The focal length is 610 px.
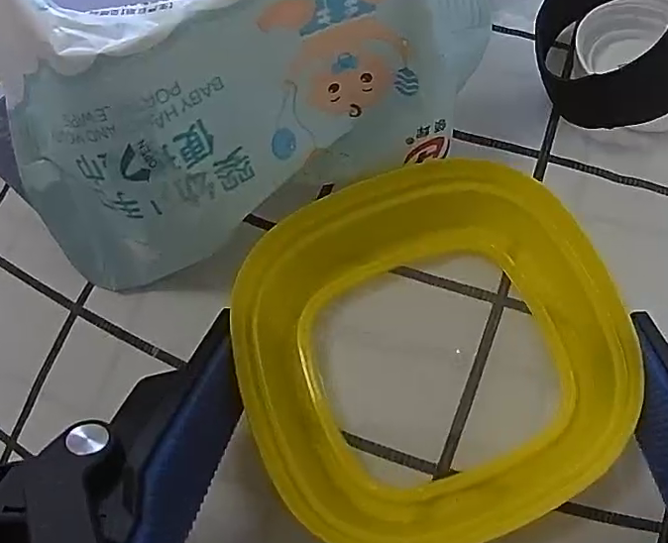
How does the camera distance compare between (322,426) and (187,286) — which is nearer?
(322,426)

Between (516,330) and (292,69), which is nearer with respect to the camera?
(292,69)

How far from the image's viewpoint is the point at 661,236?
0.13 metres

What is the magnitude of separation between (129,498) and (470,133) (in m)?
0.11

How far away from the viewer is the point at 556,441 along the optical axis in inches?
4.15

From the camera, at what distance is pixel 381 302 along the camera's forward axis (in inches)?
5.23

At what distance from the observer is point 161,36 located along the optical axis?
0.09 metres

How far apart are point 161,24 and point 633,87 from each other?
10.1cm

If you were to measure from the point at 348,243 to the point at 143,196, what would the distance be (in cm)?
4.4

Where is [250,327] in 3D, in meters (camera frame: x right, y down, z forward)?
(-0.016, 0.011, 0.118)

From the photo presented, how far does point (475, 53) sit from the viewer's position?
0.386ft

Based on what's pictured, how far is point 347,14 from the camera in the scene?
101 millimetres

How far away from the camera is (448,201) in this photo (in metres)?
0.13

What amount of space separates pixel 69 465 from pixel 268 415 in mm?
43

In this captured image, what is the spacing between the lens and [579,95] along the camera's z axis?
0.13 metres

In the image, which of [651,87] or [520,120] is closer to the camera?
[651,87]

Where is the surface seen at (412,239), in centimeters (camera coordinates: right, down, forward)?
(1.7, -0.7, 13.2)

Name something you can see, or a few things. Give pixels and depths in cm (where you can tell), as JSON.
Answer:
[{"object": "pale green wipes pack", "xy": [256, 114], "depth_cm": 10.8}, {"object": "yellow plastic ring", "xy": [434, 372]}, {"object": "white cap", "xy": [623, 52]}]
